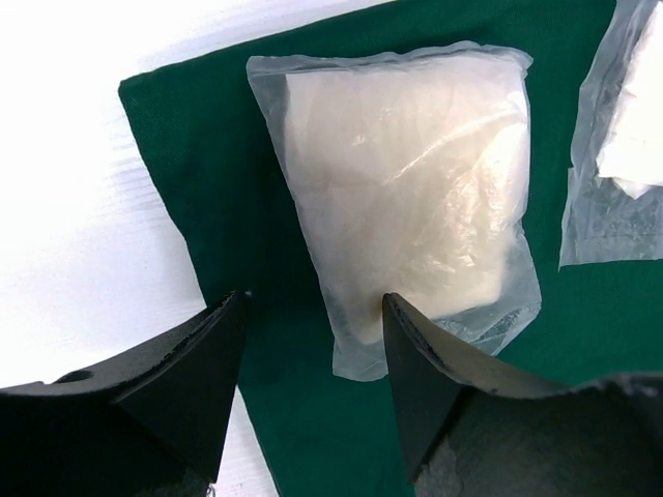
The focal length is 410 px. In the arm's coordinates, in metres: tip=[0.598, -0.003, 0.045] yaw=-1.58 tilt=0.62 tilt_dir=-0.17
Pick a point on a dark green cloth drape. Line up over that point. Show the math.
Dark green cloth drape: pixel (325, 429)
Where the gripper would land: (313, 287)
Gap right in the picture ≈ 0.005 m
Gap up in the picture ≈ -0.072 m
Picture right, in the arm's axes = (cos(yaw), sin(yaw)) = (cos(-1.58), sin(-1.58)) = (-0.009, -1.000)
Picture up, in the arm's axes = (-sin(yaw), cos(yaw)) = (1.000, -0.009)
Move = gap right · picture right + gap up · picture up = 0.005 · (-0.009, -1.000) + (-0.072) · (1.000, -0.009) = (-0.072, -0.004) m
Target = tip + move = (0.598, -0.003) + (-0.072, -0.004) = (0.526, -0.007) m
Distance to move = √((-0.072)² + (-0.004)²) = 0.072 m
Lined up already (within 0.02 m)? 0.072 ≥ 0.02, so no
